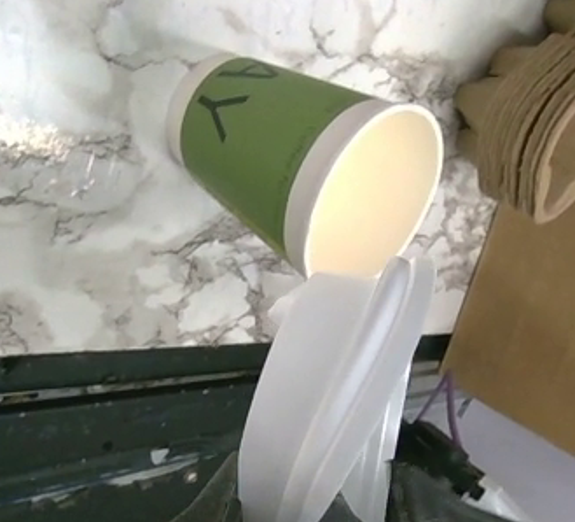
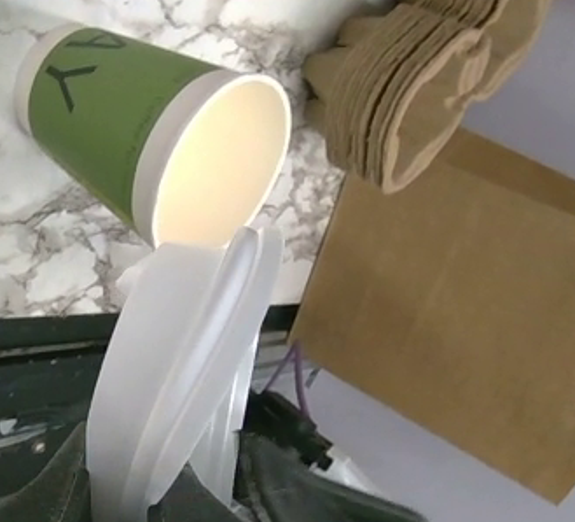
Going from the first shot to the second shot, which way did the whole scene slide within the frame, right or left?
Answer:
left
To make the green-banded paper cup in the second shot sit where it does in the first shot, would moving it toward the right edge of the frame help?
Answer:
yes
